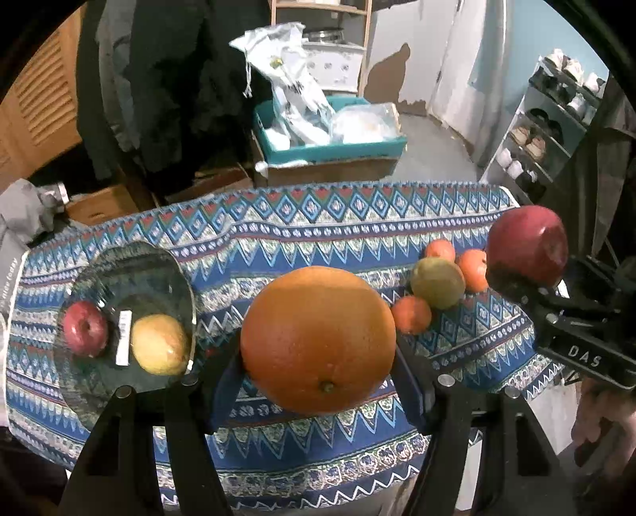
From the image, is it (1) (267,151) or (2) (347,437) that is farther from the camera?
(1) (267,151)

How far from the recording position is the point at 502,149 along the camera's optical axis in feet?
2.82

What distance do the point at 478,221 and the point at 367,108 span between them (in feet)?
1.19

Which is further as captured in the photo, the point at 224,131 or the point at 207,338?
the point at 224,131

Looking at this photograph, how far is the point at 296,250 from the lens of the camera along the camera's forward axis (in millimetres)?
305

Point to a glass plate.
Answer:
(119, 278)

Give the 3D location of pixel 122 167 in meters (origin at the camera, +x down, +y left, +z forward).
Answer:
(-0.260, 0.501, 0.442)

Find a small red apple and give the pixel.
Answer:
(86, 328)

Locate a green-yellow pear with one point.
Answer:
(437,282)

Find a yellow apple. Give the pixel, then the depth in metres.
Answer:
(159, 343), 0.182 metres

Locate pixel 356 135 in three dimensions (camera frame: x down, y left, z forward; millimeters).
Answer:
(-323, -98, 527)

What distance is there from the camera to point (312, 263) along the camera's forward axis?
0.990ft

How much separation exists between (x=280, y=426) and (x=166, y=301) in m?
0.20

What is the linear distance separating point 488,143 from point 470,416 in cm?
167.5

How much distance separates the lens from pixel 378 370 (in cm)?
8.3

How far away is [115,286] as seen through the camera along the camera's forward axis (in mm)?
263

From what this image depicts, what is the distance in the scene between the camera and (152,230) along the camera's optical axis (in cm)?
30.3

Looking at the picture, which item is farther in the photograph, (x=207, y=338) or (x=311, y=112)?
(x=311, y=112)

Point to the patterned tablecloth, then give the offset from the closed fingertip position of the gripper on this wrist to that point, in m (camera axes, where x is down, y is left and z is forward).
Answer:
[318, 238], offset (-0.073, -0.003, 0.192)

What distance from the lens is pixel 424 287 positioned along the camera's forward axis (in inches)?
10.11

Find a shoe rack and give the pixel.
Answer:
(557, 119)

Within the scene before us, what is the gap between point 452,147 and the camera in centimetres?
130.7
